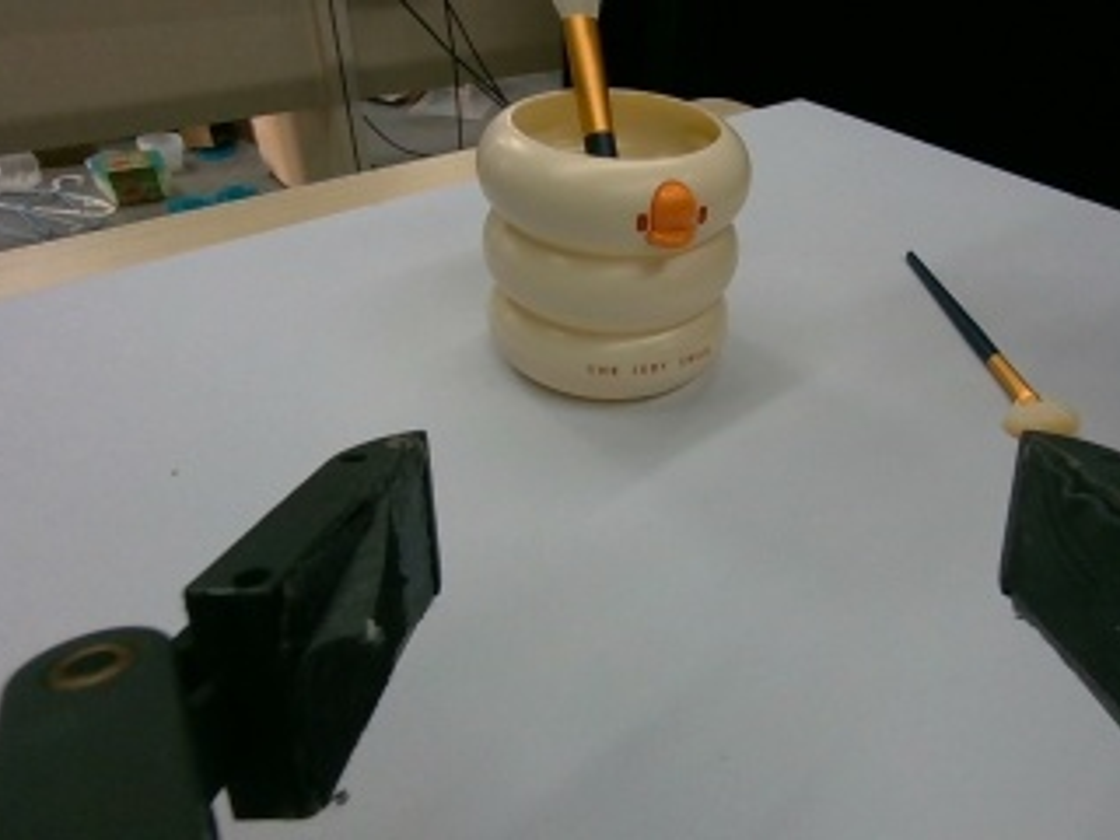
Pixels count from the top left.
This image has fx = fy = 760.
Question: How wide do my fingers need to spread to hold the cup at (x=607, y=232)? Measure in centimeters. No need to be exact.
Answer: Approximately 10 centimeters

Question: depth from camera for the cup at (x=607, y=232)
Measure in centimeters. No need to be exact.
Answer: Approximately 26 centimeters

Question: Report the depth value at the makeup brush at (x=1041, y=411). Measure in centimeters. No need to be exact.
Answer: Approximately 32 centimeters

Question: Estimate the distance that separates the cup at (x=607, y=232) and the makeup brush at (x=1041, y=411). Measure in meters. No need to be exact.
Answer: Approximately 0.20 meters

